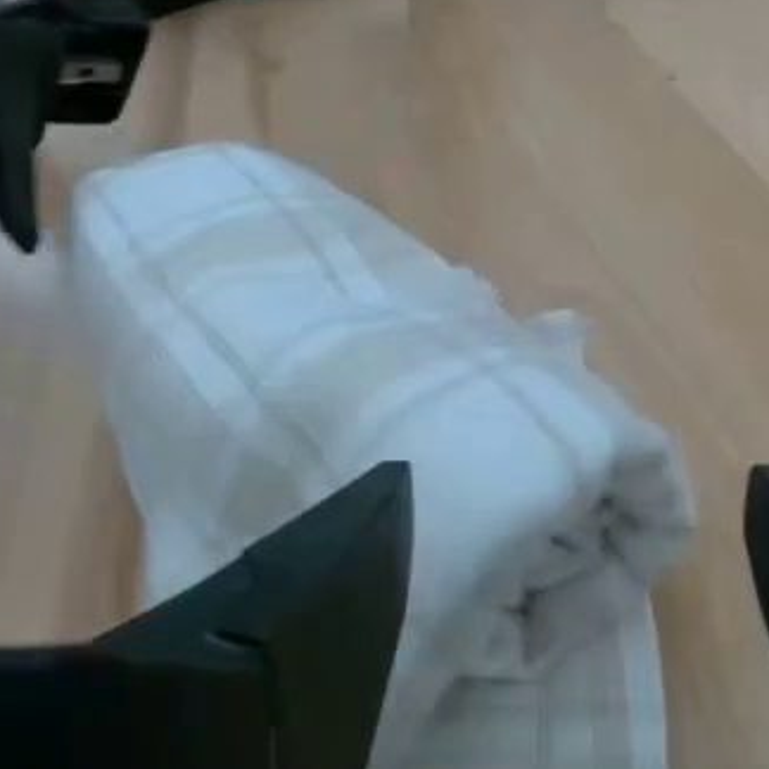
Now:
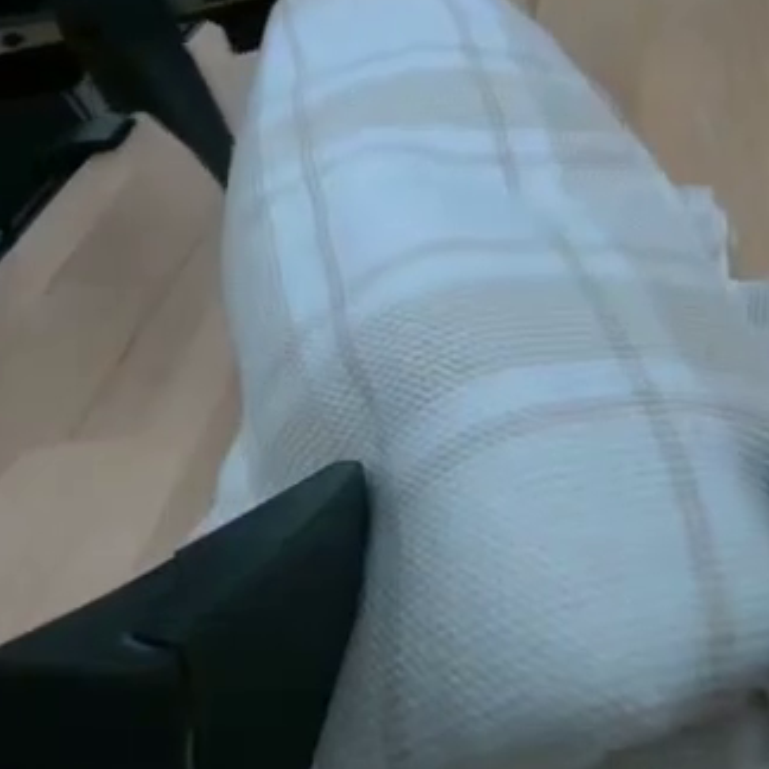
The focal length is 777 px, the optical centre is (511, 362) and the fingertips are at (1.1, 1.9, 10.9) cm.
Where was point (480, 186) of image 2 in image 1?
[319, 290]
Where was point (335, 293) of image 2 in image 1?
[245, 377]
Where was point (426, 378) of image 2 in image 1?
[339, 404]
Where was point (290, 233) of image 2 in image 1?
[186, 350]
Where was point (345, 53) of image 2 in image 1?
[166, 214]
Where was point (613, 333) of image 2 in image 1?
[449, 344]
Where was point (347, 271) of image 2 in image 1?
[251, 360]
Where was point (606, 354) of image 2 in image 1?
[448, 355]
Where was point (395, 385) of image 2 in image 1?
[317, 417]
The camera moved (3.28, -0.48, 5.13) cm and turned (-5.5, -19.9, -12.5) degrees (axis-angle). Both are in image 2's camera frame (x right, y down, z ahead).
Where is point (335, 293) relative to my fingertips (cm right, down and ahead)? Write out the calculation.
Same point in image 1: (245, 377)
Lens distortion: small
With the camera's turn undone = (245, 377) rotated by (5.5, 19.9, 12.5) degrees = (533, 277)
Disparity in x = 533 − 335 = 198 px
Pixels from centre = 533 − 511 = 22 px
Depth = (focal length × move right − pixels from centre × move ahead) / disparity = (777 × 3.28 − 22 × 5.13) / 198 = (2548.56 − 112.86) / 198 = 2435.7 / 198 = 12.3 cm
Right of the camera = (x − centre x) × depth / focal length = (335 − 511) × 12.3 / 777 = -2.8 cm
Down from the camera = (y − centre y) × depth / focal length = (293 − 362) × 12.3 / 777 = -1.1 cm
Offset = (right, down, depth) − fingertips = (-2.8, -1.1, 12.3) − (1.1, 1.9, 10.9) = (-3.9, -3.0, 1.4) cm
Between the fingers? no
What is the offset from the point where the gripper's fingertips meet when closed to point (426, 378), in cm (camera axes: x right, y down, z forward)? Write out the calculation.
Same point in image 1: (339, 404)
Lens distortion: small
With the camera's turn undone = (339, 404) rotated by (5.5, 19.9, 12.5) degrees = (613, 321)
Disparity in x = 613 − 426 = 187 px
Pixels from centre = 613 − 511 = 102 px
Depth = (focal length × move right − pixels from centre × move ahead) / disparity = (777 × 3.28 − 102 × 5.13) / 187 = (2548.56 − 523.26) / 187 = 2025.3 / 187 = 10.8 cm
Right of the camera = (x − centre x) × depth / focal length = (426 − 511) × 10.8 / 777 = -1.2 cm
Down from the camera = (y − centre y) × depth / focal length = (378 − 362) × 10.8 / 777 = 0.2 cm
Offset = (right, down, depth) − fingertips = (-1.2, 0.2, 10.8) − (1.1, 1.9, 10.9) = (-2.3, -1.7, -0.1) cm
Between the fingers? maybe
